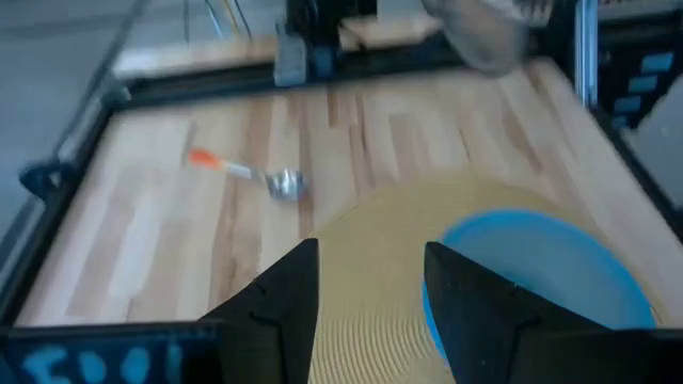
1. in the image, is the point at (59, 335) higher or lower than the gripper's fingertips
Lower.
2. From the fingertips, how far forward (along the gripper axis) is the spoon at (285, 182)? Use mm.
317 millimetres.
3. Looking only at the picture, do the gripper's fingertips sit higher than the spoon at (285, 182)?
No.
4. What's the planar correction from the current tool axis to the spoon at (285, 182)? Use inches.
Left: 3.4 inches, down: 3.1 inches.
